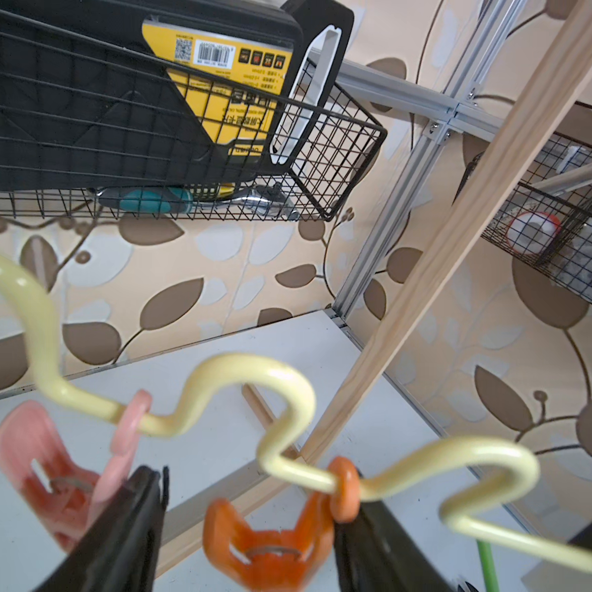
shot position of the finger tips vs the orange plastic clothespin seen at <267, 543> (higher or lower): higher
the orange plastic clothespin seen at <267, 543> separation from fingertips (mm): 21
